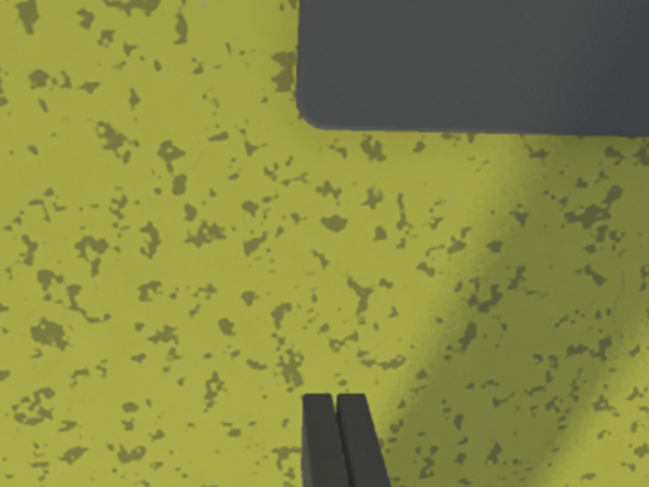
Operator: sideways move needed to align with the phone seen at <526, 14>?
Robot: Right 0.071 meters.
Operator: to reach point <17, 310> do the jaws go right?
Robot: No.
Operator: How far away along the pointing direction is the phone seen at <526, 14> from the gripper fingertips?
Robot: Roughly 0.099 meters.
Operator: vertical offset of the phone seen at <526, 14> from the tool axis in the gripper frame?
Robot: Up 0.077 meters.
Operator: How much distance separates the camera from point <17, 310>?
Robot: Roughly 0.210 meters.
